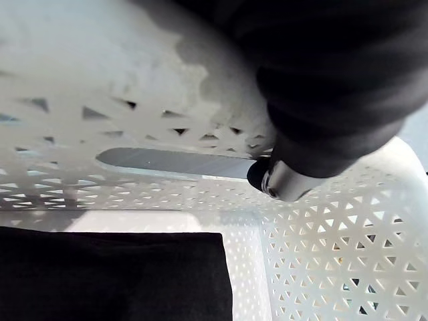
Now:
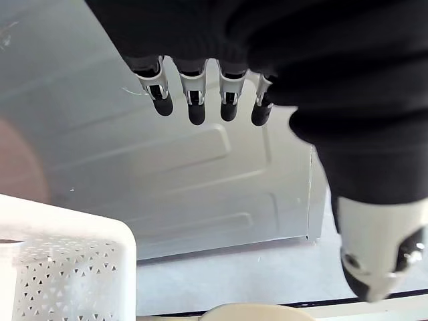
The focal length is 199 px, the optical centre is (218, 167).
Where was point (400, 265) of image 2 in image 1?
moved
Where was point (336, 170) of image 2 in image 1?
on the gripper
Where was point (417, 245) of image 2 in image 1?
moved
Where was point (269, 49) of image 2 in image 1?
on the gripper
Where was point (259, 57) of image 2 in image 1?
on the gripper
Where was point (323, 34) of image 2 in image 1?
on the gripper
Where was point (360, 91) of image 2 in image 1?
on the gripper
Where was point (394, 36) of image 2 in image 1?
on the gripper
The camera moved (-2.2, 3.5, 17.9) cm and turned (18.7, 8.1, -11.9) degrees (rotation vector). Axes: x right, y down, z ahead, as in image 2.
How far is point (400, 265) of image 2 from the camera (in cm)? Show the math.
Same point in image 1: it moved, so can't triangulate
Estimated depth: about 7.8 cm
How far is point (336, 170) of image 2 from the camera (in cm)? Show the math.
Same point in image 1: it moves with the camera, so can't triangulate
Estimated depth: about 6.1 cm
